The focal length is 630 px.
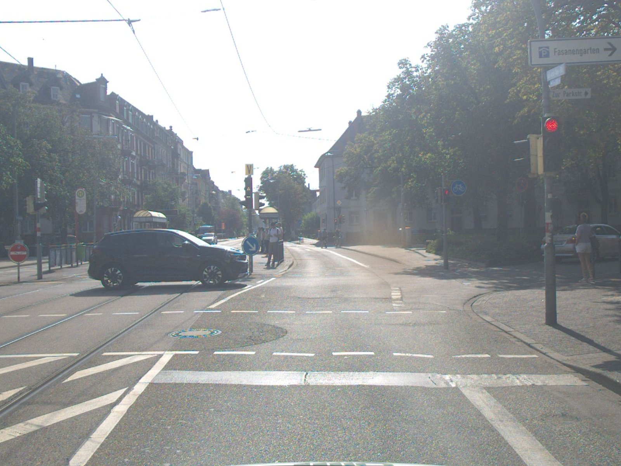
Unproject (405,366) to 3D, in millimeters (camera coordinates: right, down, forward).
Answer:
(1052, 1402, 6930)

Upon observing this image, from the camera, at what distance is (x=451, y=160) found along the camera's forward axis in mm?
29816

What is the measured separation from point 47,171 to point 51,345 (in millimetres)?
42847

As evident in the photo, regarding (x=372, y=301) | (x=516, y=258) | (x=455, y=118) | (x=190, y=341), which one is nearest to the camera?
(x=190, y=341)

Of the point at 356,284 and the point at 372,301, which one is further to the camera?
the point at 356,284

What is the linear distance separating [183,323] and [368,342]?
335cm

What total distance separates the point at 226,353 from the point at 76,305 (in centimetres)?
703

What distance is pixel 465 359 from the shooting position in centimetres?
743

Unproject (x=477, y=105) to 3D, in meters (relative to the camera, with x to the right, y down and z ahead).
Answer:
(7.18, -5.21, 26.84)

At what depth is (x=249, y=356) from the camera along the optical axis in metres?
7.57

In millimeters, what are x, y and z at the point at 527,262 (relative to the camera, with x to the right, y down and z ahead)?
(8868, 1154, 25634)

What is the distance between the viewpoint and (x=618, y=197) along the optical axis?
55.2 metres

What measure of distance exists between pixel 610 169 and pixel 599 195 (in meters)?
7.48

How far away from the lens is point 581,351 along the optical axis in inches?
305

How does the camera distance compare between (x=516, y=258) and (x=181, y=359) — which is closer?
(x=181, y=359)

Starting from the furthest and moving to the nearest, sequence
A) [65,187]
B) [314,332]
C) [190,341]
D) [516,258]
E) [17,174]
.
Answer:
[65,187], [17,174], [516,258], [314,332], [190,341]

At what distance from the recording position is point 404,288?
16.1m

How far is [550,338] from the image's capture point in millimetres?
8569

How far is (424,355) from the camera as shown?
24.8 ft

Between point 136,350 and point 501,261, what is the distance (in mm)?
19993

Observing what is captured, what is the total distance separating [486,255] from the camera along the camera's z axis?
2570cm

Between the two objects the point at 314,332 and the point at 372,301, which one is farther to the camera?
the point at 372,301

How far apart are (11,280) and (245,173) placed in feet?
30.4
